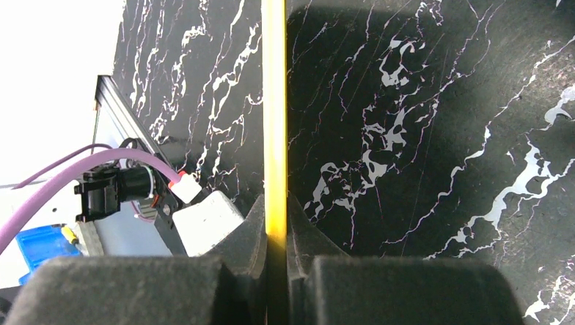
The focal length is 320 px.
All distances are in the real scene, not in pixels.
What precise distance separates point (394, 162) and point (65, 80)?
719 mm

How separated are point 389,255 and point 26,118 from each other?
2.608 ft

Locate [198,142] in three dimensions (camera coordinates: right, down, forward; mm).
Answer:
(-139, -31, 493)

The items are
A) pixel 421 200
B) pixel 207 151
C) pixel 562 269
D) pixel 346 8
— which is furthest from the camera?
pixel 207 151

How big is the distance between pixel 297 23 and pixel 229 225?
0.230m

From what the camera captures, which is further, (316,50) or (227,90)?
(227,90)

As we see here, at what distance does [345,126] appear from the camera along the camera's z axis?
31.7 cm

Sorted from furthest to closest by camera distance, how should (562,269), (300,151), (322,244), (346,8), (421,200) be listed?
(300,151)
(346,8)
(421,200)
(562,269)
(322,244)

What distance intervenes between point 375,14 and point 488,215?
0.194 m

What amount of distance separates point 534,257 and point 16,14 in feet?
2.637

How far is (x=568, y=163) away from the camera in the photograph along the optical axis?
21.0 centimetres

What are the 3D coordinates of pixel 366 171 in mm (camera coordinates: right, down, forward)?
(76, 9, 307)

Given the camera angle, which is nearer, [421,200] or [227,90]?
[421,200]

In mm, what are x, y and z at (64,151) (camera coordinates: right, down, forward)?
(-569, -29, 794)

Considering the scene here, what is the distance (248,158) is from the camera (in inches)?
16.52

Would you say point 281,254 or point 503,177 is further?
point 503,177

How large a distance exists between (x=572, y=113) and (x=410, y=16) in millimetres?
135

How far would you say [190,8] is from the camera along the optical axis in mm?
472

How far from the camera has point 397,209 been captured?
0.291 m

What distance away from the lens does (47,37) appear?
0.602m

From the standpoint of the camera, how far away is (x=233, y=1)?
0.407 meters

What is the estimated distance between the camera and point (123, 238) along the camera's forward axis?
747 millimetres

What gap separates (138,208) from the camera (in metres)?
0.665
